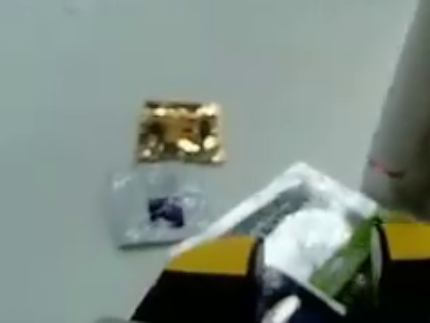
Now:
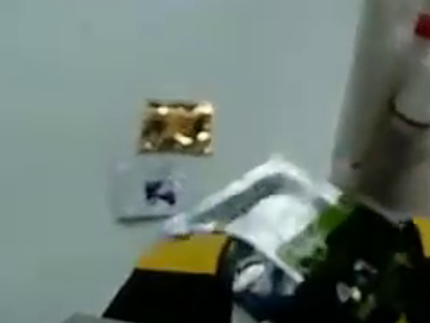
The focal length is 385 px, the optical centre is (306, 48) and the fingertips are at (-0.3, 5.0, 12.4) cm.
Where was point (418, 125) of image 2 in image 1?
out of view
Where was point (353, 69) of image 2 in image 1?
[401, 64]
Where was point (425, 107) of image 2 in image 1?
out of view
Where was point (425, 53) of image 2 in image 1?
out of view
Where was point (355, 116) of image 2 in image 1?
[399, 118]
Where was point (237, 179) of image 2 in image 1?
[254, 193]
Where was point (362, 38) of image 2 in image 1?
[417, 29]
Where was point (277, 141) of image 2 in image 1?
[296, 148]
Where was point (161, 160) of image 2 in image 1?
[164, 171]
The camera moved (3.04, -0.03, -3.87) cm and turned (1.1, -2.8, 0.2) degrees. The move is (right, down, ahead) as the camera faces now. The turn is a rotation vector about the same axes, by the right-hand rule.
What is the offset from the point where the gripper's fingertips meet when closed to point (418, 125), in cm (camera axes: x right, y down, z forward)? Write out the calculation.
In image 1: out of view, so can't triangulate
Depth by eye ≈ 22.4 cm
Right of the camera ≈ 6.8 cm
Down from the camera ≈ 4.7 cm
Offset = (right, down, depth) - fingertips = (6.8, 4.7, 22.4) - (-0.3, 5.0, 12.4) = (7.1, -0.3, 10.0) cm
Would the fingertips close on that exact spot? no
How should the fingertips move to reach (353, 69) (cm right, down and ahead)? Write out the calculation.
In image 1: (401, 64)
Lens distortion: small
Without the rotation = (401, 64) rotated by (-1.1, 2.8, -0.2) degrees = (421, 71)
Disparity in x = 421 - 353 = 68 px
Pixels from centre = 421 - 306 = 115 px
Depth = (focal length · move right - pixels from centre · move ahead) / disparity = (385 · 3.04 - 115 · (-3.87)) / 68 = (1170.4 - (-445.05)) / 68 = 1615.45 / 68 = 23.8 cm
Right of the camera = (x - centre x) · depth / focal length = (353 - 306) · 23.8 / 385 = 2.9 cm
Down from the camera = (y - centre y) · depth / focal length = (69 - 48) · 23.8 / 385 = 1.3 cm
Offset = (right, down, depth) - fingertips = (2.9, 1.3, 23.8) - (-0.3, 5.0, 12.4) = (3.2, -3.7, 11.4) cm
Would the fingertips close on that exact spot? no
